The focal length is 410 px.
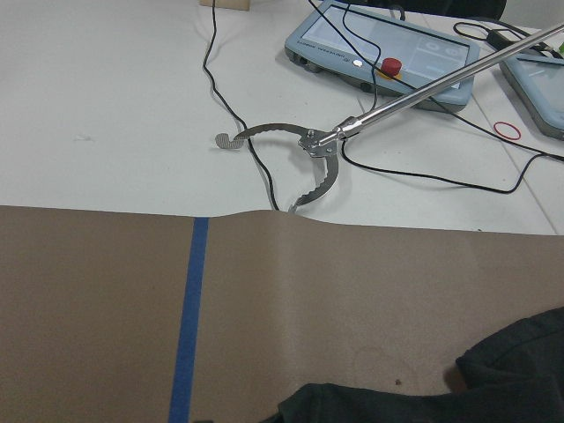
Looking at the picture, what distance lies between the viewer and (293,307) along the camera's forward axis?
255mm

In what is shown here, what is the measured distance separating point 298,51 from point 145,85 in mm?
238

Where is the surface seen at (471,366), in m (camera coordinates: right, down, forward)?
(0.109, 0.088, 0.237)

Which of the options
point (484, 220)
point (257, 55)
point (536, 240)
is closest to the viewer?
point (536, 240)

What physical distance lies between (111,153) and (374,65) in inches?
15.62

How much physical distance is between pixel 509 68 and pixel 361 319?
649 millimetres

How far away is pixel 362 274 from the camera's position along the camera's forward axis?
11.01 inches

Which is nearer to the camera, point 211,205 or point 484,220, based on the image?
point 211,205

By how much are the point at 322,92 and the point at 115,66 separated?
0.998ft

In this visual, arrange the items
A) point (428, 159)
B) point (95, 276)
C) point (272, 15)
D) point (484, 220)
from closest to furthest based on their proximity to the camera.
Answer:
point (95, 276) < point (484, 220) < point (428, 159) < point (272, 15)

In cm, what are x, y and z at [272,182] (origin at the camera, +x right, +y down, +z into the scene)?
(-1.1, -3.6, 47.9)

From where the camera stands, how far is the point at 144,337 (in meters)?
0.232

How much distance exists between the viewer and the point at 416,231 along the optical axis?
0.313 m

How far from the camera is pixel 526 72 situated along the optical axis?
68.9 cm

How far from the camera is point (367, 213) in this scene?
469 millimetres

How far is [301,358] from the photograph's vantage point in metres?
0.236

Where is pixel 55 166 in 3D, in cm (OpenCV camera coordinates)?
(-25.1, -5.3, 45.2)

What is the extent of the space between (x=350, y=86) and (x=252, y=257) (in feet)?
1.471

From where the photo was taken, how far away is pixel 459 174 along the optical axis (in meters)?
0.539

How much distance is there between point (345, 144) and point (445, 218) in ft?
0.518

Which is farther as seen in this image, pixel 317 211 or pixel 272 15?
pixel 272 15

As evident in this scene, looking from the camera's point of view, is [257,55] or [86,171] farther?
[257,55]

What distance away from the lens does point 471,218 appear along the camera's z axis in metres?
0.486
